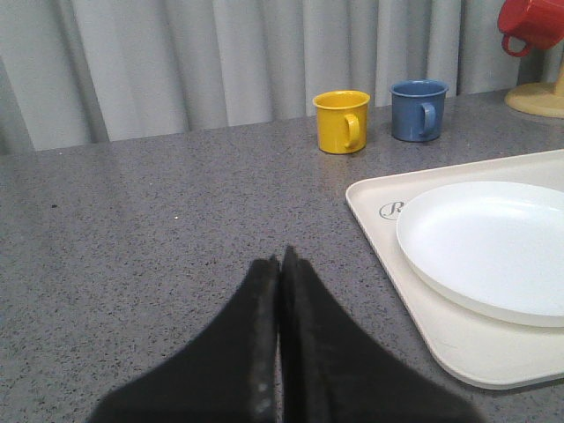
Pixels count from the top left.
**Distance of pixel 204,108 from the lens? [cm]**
around 74.4 cm

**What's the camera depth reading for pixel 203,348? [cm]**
around 7.4 cm

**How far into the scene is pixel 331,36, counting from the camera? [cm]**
around 70.8 cm

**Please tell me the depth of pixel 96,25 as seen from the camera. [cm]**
around 64.9 cm

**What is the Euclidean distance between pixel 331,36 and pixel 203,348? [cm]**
around 70.0 cm

